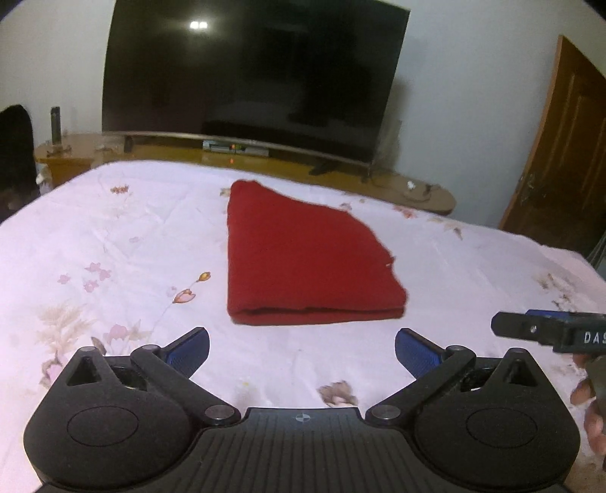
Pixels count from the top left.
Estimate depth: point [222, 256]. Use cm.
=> 35.4 cm
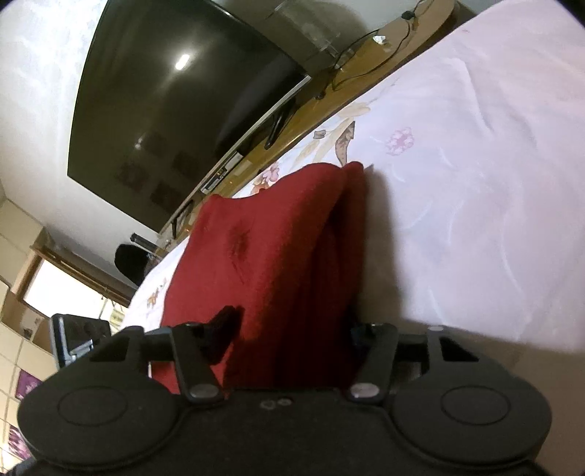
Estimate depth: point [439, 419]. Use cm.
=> 4.3 cm
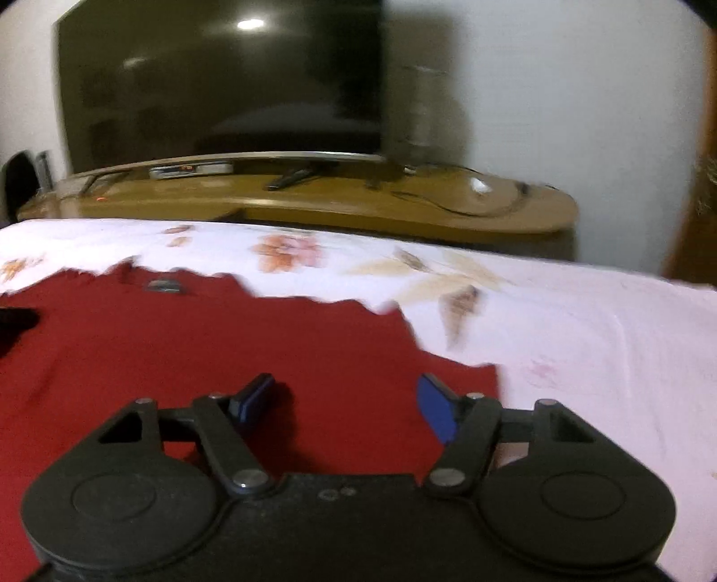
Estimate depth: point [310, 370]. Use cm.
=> 16.4 cm
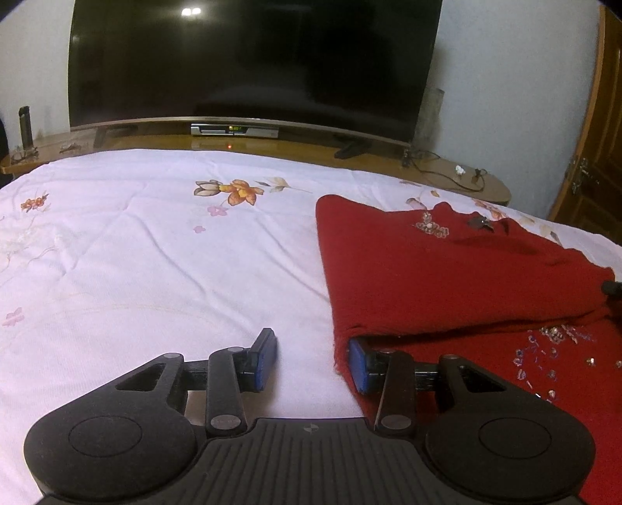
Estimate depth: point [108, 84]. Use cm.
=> 62.8 cm
